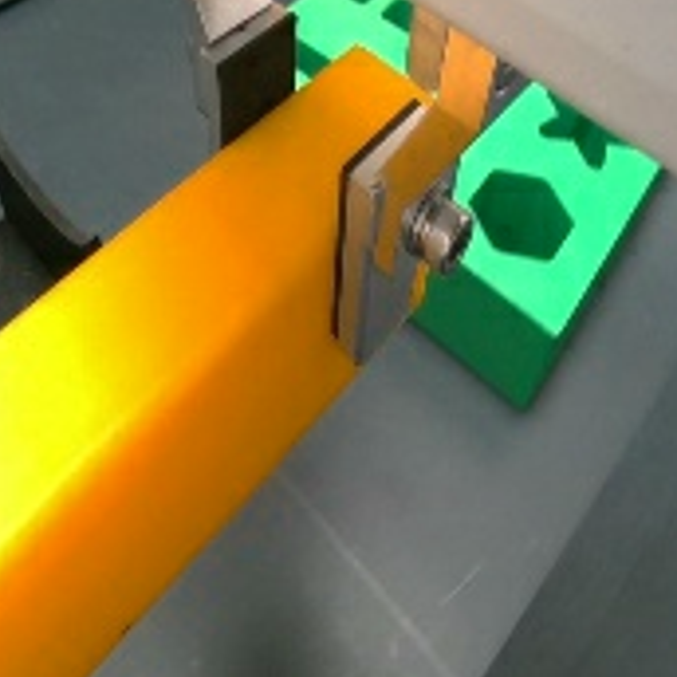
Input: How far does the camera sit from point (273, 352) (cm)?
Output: around 13.9 cm
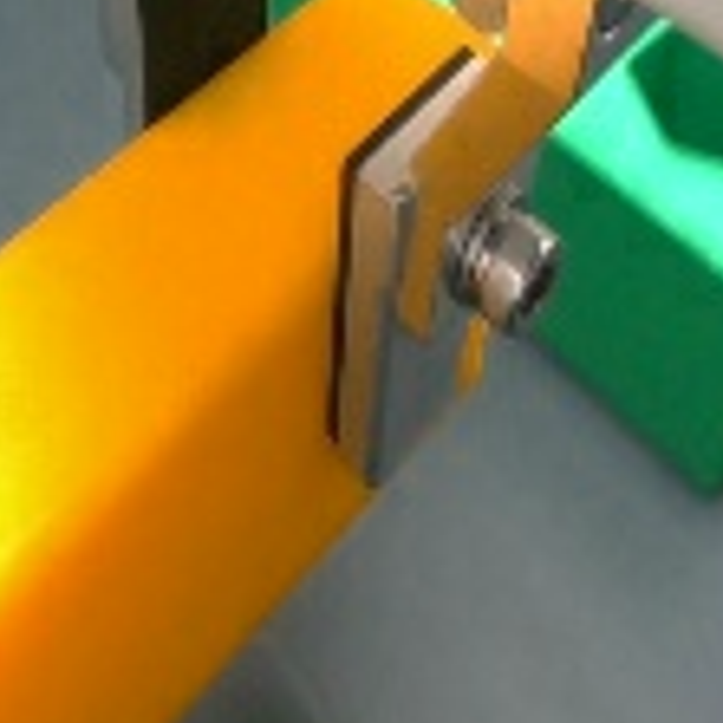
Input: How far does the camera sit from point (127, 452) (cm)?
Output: around 12.3 cm
